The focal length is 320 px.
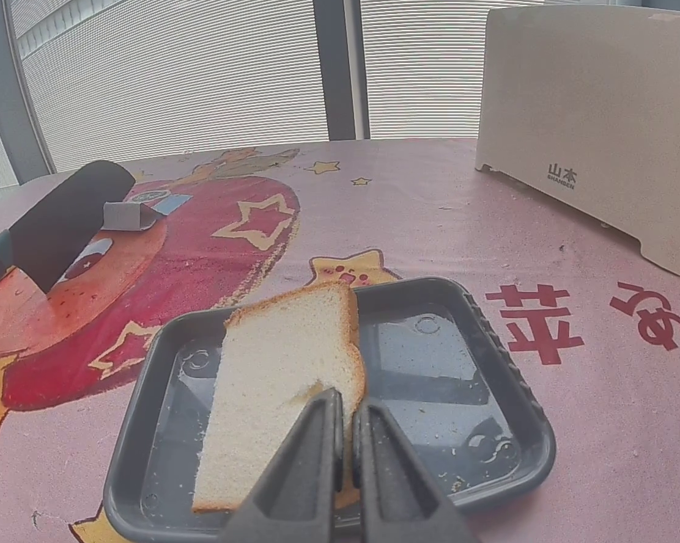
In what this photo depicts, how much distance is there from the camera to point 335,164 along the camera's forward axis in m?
0.364

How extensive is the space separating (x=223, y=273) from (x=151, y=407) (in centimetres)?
10.5

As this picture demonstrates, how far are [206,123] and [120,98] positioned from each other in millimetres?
361

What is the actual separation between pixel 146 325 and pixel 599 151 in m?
0.319

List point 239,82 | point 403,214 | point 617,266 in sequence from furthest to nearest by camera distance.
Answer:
point 239,82 > point 403,214 > point 617,266

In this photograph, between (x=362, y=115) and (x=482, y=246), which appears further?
(x=362, y=115)

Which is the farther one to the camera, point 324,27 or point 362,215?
point 324,27

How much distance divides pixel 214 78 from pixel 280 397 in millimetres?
923

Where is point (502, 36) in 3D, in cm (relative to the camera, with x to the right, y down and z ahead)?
(14.1, -20.0, 21.1)

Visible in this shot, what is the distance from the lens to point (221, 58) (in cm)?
71.0

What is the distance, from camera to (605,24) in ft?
0.420

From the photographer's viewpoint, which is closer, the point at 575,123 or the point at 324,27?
the point at 575,123

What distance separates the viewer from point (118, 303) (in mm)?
194

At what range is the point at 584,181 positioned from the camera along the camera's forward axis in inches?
7.60

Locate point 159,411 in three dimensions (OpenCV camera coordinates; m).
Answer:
(-0.078, 0.062, 0.124)

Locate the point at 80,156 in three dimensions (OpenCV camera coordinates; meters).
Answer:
(-1.082, -0.448, 1.050)

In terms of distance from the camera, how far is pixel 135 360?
0.507 feet

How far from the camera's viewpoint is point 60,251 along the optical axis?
21.9cm

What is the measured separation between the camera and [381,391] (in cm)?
12.5

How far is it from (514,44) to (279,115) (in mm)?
693

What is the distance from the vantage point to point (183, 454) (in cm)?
10.9

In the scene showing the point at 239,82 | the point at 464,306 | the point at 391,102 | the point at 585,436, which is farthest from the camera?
the point at 239,82
